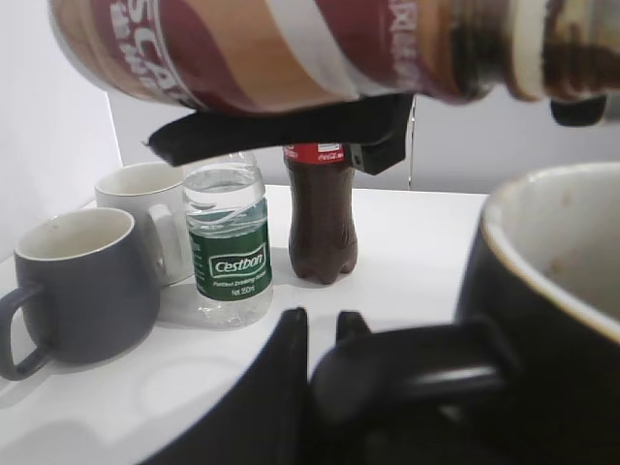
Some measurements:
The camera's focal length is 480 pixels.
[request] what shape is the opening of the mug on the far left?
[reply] round, seen as an oval
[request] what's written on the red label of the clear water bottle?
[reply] its label is green, and it says c'estbon
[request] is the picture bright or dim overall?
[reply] it's bright overall, with a nearly white background.
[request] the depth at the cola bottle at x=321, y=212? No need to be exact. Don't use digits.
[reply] Three hundred ninety-four millimetres.
